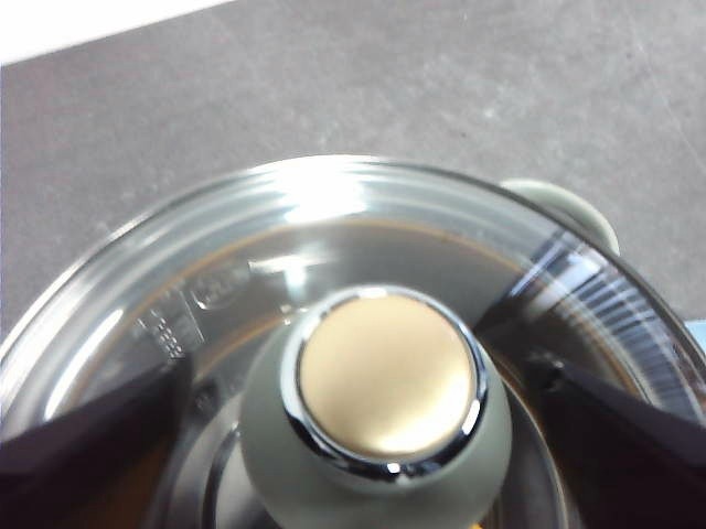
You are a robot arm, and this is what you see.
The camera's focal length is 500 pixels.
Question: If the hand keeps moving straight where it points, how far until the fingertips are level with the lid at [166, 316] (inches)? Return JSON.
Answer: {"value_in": 2}

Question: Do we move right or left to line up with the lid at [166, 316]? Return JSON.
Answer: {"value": "left"}

